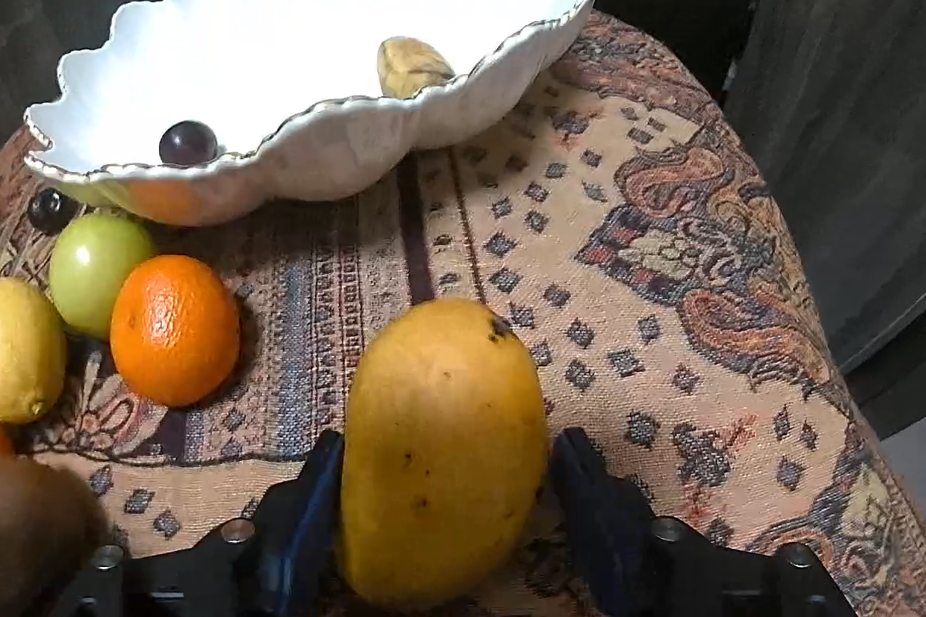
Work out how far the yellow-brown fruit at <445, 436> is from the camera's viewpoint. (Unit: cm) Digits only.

9.5

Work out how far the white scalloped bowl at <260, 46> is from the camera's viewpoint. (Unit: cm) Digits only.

24.0

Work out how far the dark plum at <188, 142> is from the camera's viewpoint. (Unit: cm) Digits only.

17.0

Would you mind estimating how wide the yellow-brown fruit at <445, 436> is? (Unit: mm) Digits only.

46

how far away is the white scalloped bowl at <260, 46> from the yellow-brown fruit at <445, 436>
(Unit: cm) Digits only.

26.9

